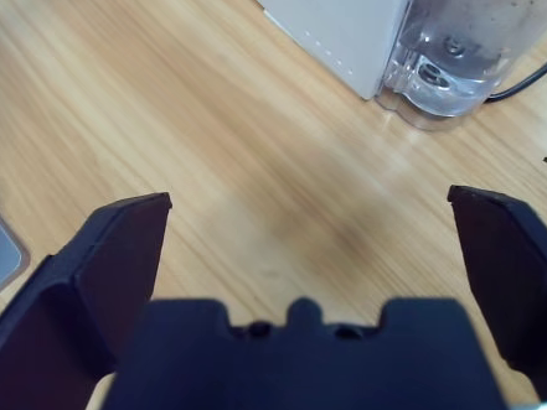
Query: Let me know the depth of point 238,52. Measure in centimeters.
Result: 31.7
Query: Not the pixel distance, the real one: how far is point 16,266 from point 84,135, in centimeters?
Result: 10.9
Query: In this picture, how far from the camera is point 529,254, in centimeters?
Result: 7.6
